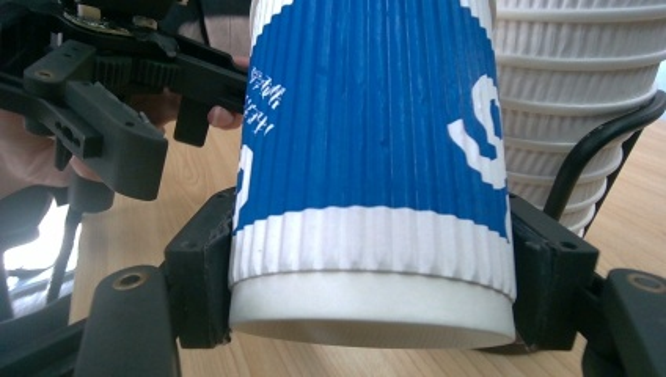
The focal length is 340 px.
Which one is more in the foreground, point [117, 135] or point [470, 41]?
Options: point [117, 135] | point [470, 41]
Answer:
point [470, 41]
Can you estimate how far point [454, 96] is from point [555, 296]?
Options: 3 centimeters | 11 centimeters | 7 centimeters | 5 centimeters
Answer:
5 centimeters
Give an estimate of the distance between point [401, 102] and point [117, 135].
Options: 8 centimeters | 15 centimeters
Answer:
8 centimeters
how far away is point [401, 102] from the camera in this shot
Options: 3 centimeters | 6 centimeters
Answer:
6 centimeters
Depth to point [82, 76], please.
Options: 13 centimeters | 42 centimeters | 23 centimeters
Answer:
13 centimeters
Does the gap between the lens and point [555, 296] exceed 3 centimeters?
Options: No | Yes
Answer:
Yes
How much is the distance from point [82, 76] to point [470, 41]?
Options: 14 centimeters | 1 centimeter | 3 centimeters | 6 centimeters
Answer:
14 centimeters
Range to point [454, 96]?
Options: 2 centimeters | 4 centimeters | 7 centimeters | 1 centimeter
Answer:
7 centimeters
